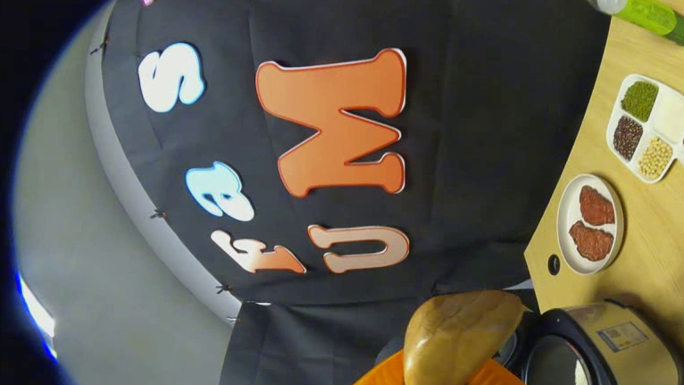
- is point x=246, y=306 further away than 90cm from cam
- Yes
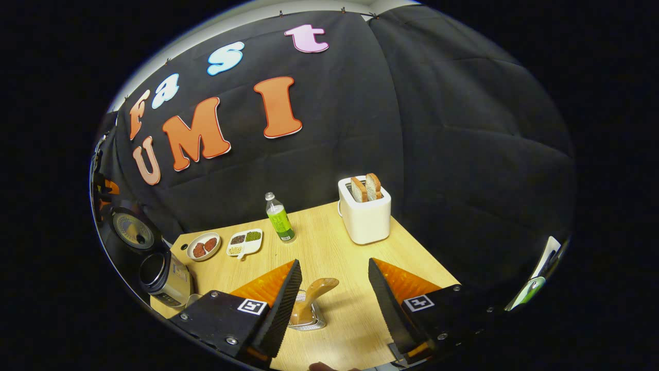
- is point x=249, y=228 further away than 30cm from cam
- Yes
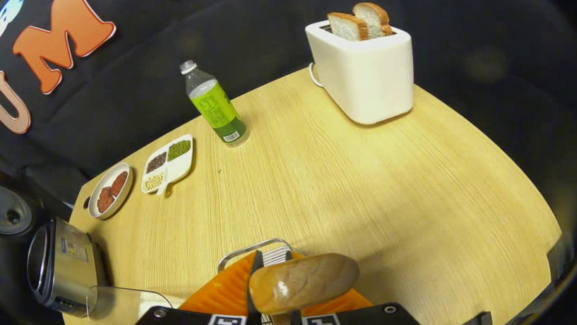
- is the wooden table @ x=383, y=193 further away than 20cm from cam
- Yes
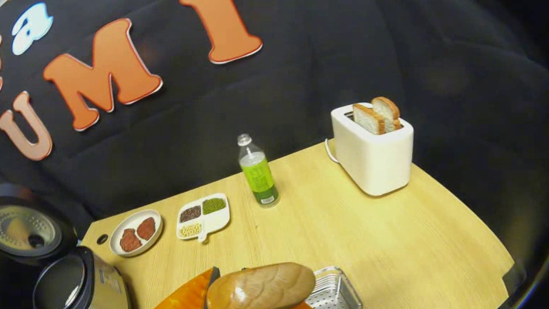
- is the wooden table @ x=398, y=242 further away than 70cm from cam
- No
